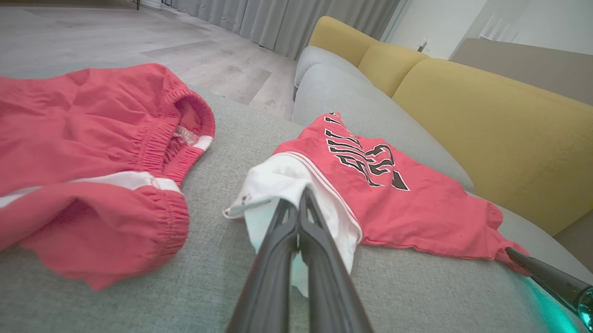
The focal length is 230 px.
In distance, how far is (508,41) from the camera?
4.745ft

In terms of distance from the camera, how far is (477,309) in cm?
19.2

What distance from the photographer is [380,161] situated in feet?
1.083

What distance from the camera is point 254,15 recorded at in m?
2.993

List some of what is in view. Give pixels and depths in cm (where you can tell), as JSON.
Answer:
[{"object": "shorts", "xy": [83, 138], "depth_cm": 14.2}, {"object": "white sleeve", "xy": [278, 180]}]

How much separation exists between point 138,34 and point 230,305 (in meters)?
2.105

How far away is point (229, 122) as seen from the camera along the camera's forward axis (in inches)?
11.37

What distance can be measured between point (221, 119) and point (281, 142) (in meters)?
0.082

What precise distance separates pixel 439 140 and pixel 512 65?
656mm

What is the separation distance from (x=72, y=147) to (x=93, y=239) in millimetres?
64

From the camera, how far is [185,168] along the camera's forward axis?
18.3 centimetres

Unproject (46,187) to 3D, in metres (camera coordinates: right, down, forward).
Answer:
(-0.116, 0.005, 0.100)

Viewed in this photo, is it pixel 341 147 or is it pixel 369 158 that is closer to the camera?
pixel 341 147

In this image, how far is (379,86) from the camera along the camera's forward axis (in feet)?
5.675

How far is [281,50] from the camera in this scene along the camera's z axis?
126.87 inches

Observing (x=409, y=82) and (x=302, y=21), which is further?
(x=302, y=21)

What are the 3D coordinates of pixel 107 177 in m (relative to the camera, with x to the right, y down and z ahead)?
(-0.105, 0.000, 0.122)

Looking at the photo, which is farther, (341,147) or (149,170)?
(341,147)
